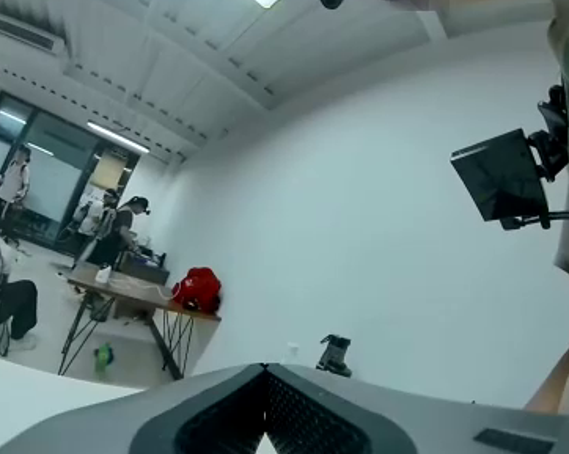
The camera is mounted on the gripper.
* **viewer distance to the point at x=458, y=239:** 30 in
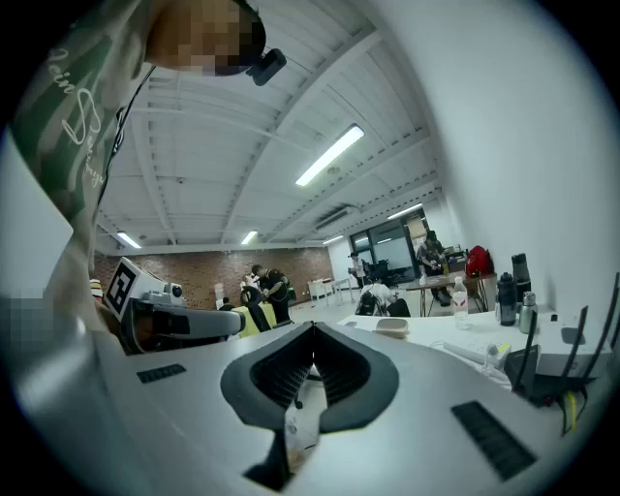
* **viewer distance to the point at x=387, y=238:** 201 in
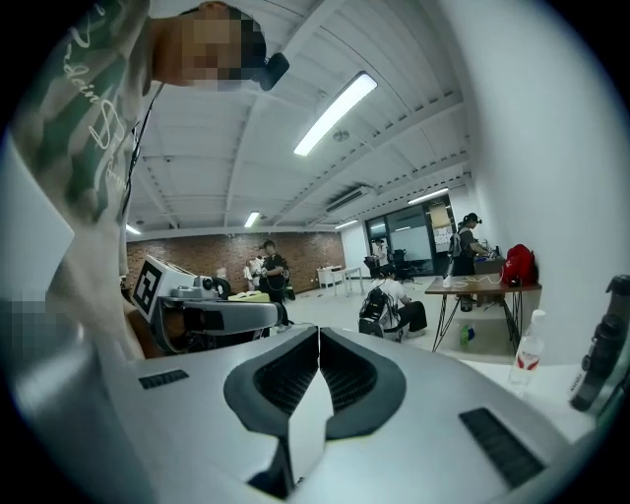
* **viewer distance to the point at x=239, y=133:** 59 in
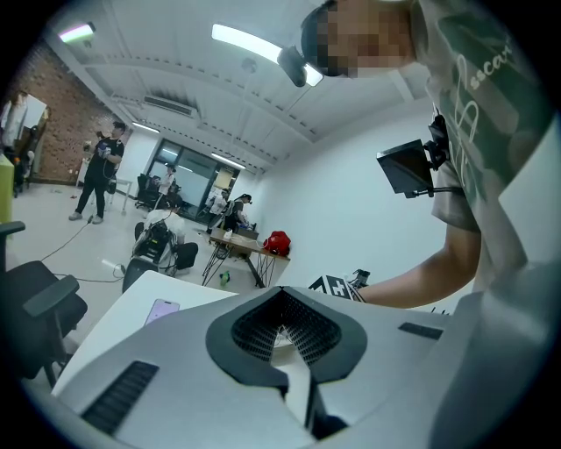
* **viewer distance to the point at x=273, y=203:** 111 in
